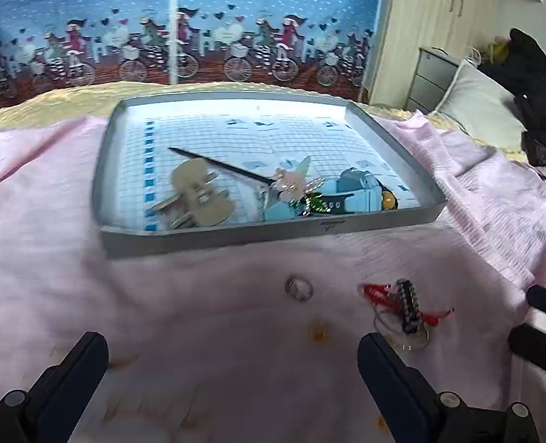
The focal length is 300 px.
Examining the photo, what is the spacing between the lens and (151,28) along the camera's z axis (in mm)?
778

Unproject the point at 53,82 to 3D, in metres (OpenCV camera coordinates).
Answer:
(-0.758, -0.533, 0.778)

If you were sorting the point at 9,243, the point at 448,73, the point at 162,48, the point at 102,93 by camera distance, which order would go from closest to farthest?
the point at 9,243 < the point at 102,93 < the point at 162,48 < the point at 448,73

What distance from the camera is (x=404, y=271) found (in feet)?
0.794

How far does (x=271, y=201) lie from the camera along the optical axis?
25.6 cm

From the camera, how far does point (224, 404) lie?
0.115 meters

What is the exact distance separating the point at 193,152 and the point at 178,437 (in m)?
0.279

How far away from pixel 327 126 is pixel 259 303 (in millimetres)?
313

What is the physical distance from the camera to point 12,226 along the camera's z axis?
178mm

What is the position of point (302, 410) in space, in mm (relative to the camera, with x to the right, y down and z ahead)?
(17, 88, 121)

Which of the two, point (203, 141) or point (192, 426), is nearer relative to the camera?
point (192, 426)

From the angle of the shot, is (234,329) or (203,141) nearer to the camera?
(234,329)

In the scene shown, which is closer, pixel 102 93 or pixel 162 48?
pixel 102 93

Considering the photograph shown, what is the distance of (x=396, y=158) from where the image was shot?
37.7 cm

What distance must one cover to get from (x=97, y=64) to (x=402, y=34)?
1.220 meters

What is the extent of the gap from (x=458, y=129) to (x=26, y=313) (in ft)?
3.231

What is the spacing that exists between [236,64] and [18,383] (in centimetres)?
106.4

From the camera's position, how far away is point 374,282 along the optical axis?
231 mm

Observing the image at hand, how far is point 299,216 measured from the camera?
244 millimetres

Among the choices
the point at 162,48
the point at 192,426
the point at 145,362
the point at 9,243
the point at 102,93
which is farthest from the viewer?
the point at 162,48

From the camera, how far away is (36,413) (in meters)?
0.044

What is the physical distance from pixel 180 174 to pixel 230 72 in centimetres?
91.4

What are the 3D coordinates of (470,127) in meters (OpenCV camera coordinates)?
(0.607, -0.294, 0.735)
